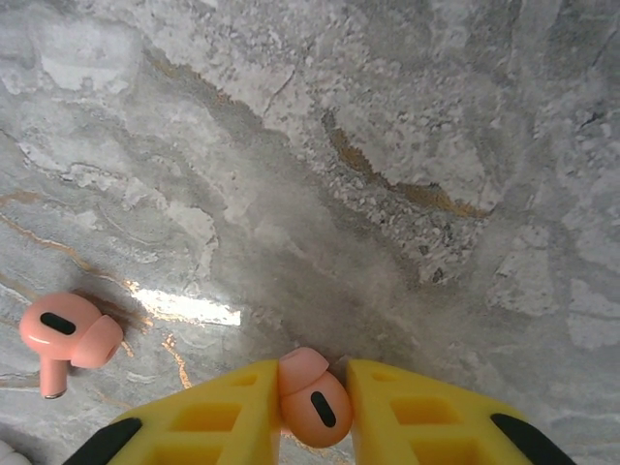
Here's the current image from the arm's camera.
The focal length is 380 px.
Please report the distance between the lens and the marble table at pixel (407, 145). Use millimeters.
78 mm
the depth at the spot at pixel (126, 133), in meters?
0.09 m
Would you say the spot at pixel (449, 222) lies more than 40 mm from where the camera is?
yes
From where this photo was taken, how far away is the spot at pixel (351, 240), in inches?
3 in
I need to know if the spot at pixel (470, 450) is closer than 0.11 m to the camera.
yes
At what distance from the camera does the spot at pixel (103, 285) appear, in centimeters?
10 cm
